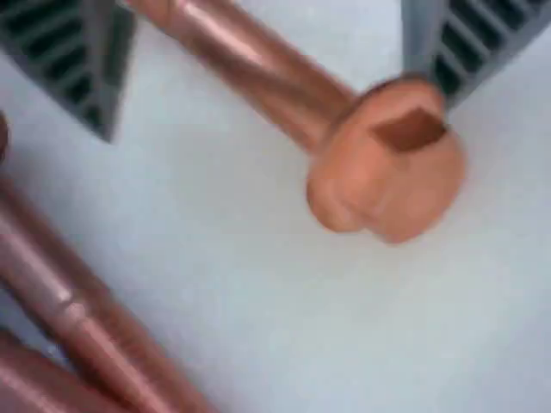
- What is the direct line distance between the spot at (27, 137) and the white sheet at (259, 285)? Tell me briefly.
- About 84 mm, straight-line.
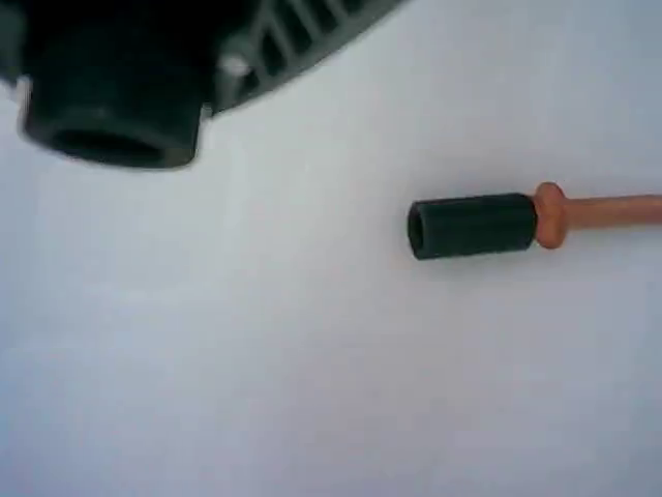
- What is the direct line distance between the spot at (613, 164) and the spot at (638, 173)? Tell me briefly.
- About 17 mm, straight-line.
